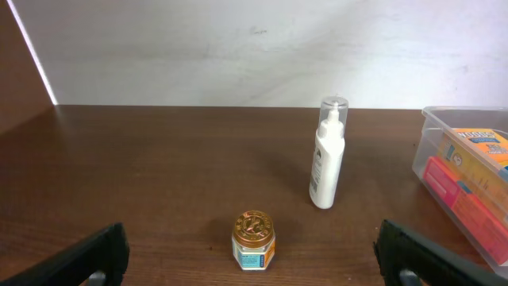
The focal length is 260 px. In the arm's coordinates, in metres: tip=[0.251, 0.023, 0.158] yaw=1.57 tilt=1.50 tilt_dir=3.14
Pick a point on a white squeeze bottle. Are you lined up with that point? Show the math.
White squeeze bottle: pixel (330, 144)
Where the gripper would land, going straight down: below the picture
Offset right in the picture ≈ 0.086 m
Offset up in the picture ≈ 0.189 m
Picture right, in the arm's axes = (cos(yaw), sin(yaw)) = (cos(1.57), sin(1.57)) = (0.001, 1.000)
Picture up, in the arm's axes = (-sin(yaw), cos(yaw)) = (-1.000, 0.001)
Move = offset right × picture right + offset up × picture up = 0.086 × (0.001, 1.000) + 0.189 × (-1.000, 0.001) = (-0.189, 0.086) m
Goal = tip + move = (0.251, 0.023) + (-0.189, 0.086) = (0.062, 0.109) m
Length of the move = √((-0.189)² + 0.086²) = 0.208 m
Lined up (within 0.02 m)? 0.208 ≥ 0.02, so no
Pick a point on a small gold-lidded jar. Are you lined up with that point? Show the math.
Small gold-lidded jar: pixel (252, 235)
Where the gripper would land, going straight down: below the picture
Offset right in the picture ≈ -0.003 m
Offset up in the picture ≈ 0.105 m
Picture right, in the arm's axes = (cos(yaw), sin(yaw)) = (cos(1.57), sin(1.57)) = (0.001, 1.000)
Picture up, in the arm's axes = (-sin(yaw), cos(yaw)) = (-1.000, 0.001)
Move = offset right × picture right + offset up × picture up = -0.003 × (0.001, 1.000) + 0.105 × (-1.000, 0.001) = (-0.105, -0.003) m
Goal = tip + move = (0.251, 0.023) + (-0.105, -0.003) = (0.146, 0.020) m
Length of the move = √((-0.105)² + (-0.003)²) = 0.105 m
Lined up (within 0.02 m)? 0.105 ≥ 0.02, so no
